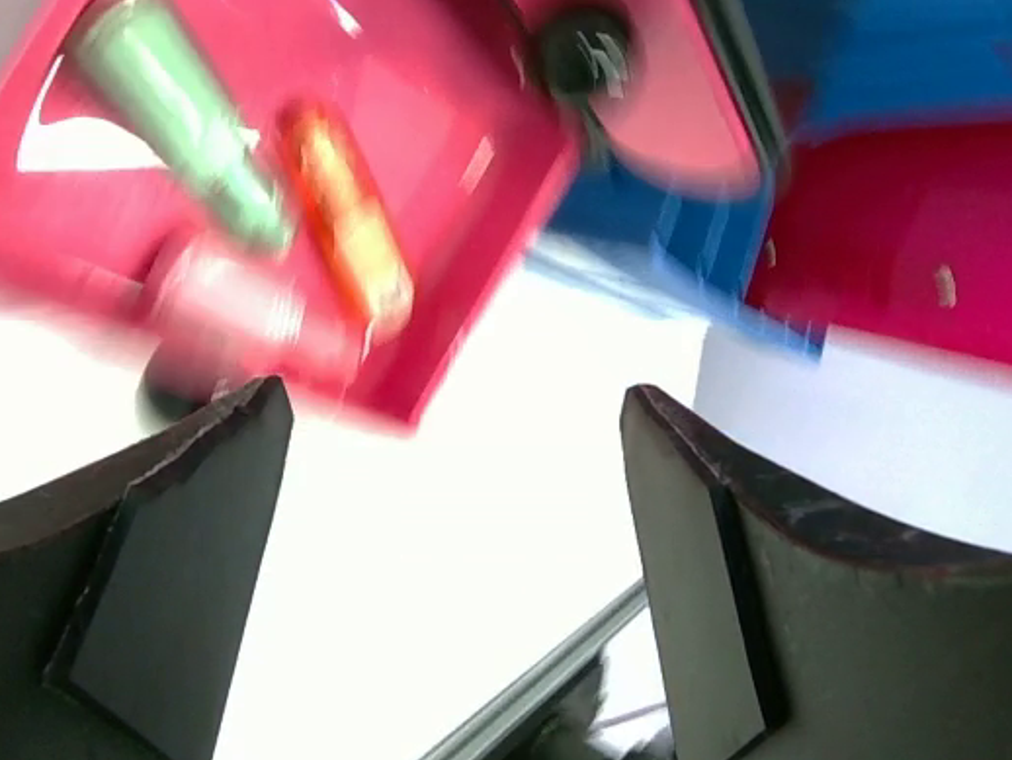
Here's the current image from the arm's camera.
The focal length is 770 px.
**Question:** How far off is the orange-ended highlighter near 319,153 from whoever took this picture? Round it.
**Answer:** 23 cm

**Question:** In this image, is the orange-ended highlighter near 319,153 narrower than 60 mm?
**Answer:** yes

